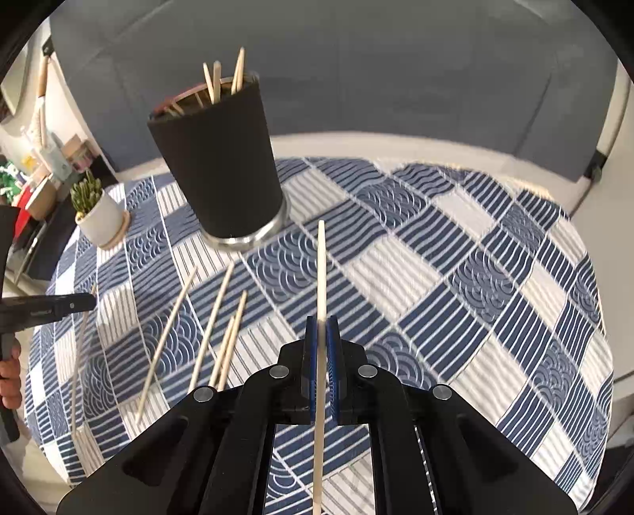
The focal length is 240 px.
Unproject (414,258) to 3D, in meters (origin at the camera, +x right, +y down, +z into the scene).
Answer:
(0.102, -0.005, 0.239)

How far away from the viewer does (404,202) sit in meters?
0.283

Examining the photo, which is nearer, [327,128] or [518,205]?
[518,205]

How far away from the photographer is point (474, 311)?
20.2 centimetres

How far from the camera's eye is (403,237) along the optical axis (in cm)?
25.4

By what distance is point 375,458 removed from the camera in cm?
4.8

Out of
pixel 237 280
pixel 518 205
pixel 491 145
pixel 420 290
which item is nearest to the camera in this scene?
pixel 420 290

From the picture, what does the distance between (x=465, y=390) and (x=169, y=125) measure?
0.325 metres

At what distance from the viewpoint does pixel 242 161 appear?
0.622 feet

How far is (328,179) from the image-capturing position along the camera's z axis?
0.313m

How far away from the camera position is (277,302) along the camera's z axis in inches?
8.91

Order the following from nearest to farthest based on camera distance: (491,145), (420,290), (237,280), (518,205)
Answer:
(420,290)
(237,280)
(518,205)
(491,145)

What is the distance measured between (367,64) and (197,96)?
0.774 ft

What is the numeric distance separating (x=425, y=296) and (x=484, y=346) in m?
0.081

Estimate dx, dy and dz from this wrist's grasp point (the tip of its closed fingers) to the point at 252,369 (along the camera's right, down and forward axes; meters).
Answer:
(-0.057, 0.055, 0.065)

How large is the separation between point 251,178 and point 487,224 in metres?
0.285

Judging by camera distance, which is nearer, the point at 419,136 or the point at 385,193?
the point at 385,193

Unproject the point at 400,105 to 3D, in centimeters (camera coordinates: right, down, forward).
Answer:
(13.1, -24.9, 30.7)

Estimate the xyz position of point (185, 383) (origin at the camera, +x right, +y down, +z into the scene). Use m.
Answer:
(-0.124, 0.113, 0.187)

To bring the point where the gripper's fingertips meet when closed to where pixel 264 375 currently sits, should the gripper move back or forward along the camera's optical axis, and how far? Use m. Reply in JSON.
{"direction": "back", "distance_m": 0.052}

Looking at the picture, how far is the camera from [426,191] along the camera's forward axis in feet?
0.938

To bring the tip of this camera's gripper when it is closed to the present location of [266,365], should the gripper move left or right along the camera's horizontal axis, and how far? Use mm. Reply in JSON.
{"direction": "left", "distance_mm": 44}

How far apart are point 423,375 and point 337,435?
88 mm

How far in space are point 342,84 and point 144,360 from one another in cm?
44.2

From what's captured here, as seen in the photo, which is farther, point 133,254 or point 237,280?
point 133,254

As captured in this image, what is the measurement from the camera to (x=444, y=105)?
287 mm

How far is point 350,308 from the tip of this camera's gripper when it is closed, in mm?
94
